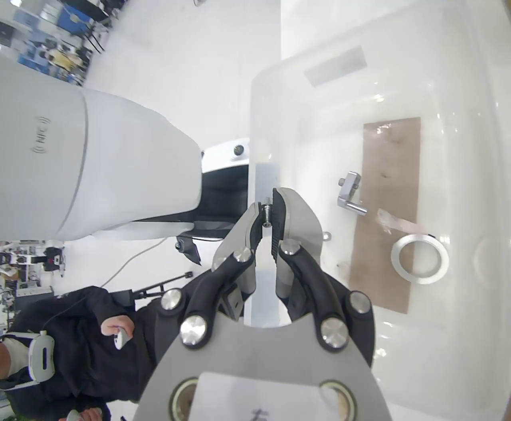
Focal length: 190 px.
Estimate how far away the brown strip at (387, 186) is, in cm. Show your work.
Physical size ≈ 21.4 cm
Edge pixels: (377, 305), (394, 120)
Size in the image = sqrt((394 - 377)^2 + (305 - 120)^2) = 186 px
Distance = focal length * physical size / size in the image = 190 * 21.4 / 186 = 21.9 cm
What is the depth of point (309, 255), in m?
0.08
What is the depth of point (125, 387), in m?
0.67
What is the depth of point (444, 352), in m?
0.17
